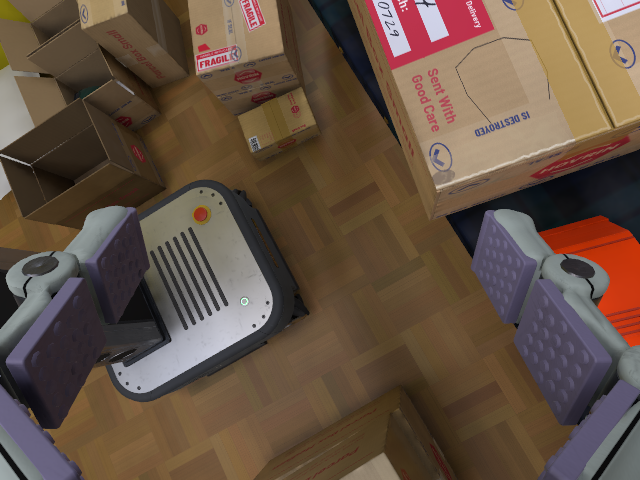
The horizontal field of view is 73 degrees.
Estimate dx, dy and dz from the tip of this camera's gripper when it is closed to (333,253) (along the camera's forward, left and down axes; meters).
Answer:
(1.065, -0.040, 0.038)

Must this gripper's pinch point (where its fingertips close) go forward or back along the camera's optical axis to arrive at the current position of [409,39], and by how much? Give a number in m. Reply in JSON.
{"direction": "forward", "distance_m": 0.190}

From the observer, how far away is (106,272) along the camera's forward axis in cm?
11.4

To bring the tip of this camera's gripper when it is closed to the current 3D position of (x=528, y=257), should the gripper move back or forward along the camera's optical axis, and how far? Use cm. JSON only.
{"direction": "back", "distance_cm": 2.6}

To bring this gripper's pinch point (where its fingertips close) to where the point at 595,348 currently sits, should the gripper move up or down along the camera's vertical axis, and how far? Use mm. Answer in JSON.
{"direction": "down", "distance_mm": 23}

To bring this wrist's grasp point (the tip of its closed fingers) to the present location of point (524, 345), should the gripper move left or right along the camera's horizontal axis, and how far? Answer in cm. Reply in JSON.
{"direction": "right", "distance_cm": 5.5}

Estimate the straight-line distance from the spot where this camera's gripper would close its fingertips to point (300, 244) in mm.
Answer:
1089

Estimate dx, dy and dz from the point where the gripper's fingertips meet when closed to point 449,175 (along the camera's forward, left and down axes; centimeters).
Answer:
(17.1, -9.5, -4.5)

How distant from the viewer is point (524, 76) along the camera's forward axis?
1.017 ft

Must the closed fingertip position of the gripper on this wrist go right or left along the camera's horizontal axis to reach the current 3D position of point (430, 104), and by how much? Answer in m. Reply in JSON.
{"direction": "right", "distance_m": 0.084}

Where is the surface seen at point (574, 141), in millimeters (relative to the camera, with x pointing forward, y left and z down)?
(297, -174, -67)

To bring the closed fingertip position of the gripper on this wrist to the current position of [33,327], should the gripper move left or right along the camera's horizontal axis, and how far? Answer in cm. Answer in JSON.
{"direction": "left", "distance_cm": 5.6}

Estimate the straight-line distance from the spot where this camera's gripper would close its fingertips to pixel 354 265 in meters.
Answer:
1.056

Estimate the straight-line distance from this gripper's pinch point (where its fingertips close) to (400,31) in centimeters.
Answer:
25.8

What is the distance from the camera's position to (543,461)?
103.7cm

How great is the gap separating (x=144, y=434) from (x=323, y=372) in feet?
1.813

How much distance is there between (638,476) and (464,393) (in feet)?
3.670

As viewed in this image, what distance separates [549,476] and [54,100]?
1516mm

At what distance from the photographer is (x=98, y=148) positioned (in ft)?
4.338

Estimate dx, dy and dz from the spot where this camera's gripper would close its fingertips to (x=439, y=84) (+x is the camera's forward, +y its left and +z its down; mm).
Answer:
(181, -91, -114)
